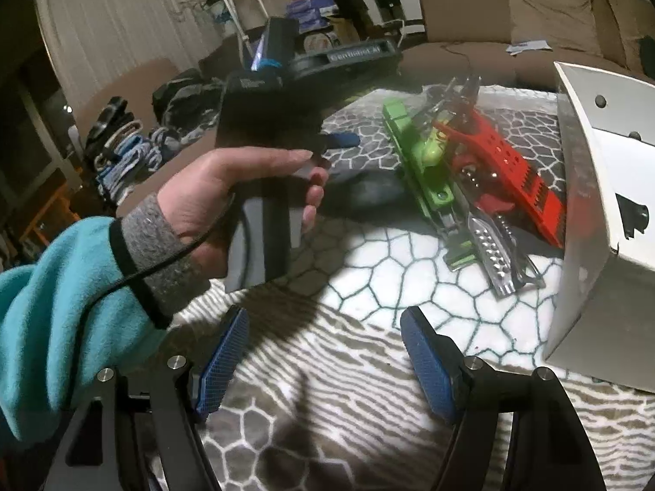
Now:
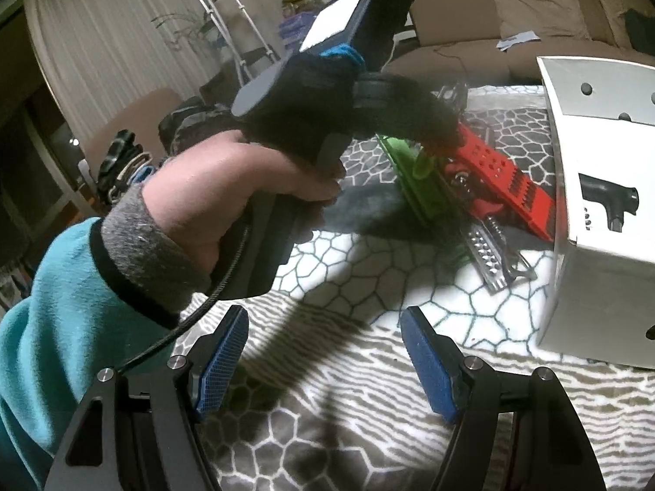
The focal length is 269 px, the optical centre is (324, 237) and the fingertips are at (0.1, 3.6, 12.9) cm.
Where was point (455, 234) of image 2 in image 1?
[461, 230]
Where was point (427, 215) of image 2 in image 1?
[430, 207]
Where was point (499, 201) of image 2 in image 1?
[509, 200]
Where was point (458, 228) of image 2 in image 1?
[464, 224]
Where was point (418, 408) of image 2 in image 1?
[411, 421]
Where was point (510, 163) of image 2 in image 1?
[523, 160]
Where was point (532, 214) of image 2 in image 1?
[543, 217]
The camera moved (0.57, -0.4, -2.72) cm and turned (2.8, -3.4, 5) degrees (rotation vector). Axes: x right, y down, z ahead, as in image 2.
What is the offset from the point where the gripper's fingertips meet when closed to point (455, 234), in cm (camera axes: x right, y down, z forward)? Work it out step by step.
Match in image 1: (461, 230)
Lens distortion: noticeable, but triangulation still works here
Without the rotation = (461, 230) rotated by (-2.8, 3.4, -5) degrees = (481, 230)
Disparity in x = 481 - 455 = 26 px
Pixels from centre = 481 - 324 = 157 px
Depth = (focal length × move right - pixels from centre × move ahead) / disparity = (269 × 0.57 - 157 × (-2.72)) / 26 = (153.33 - (-427.04)) / 26 = 580.37 / 26 = 22.3 cm
Right of the camera ≈ 11.9 cm
Down from the camera ≈ -0.3 cm
Offset = (right, down, depth) - fingertips = (11.9, -0.3, 22.3) - (0.1, 3.6, 12.9) = (11.8, -3.9, 9.4) cm
Between the fingers? no
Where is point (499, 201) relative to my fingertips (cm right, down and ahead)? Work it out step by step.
Match in image 1: (509, 200)
Lens distortion: too large to triangulate
Depth ≈ 20.1 cm
Right of the camera ≈ 15.6 cm
Down from the camera ≈ -3.2 cm
Offset = (right, down, depth) - fingertips = (15.6, -3.2, 20.1) - (0.1, 3.6, 12.9) = (15.5, -6.8, 7.2) cm
Between the fingers? no
